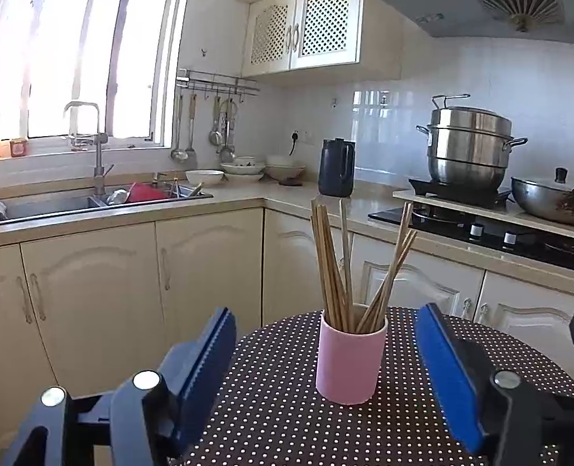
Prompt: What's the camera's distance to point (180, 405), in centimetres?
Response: 7.7

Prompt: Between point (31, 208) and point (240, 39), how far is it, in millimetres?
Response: 1227

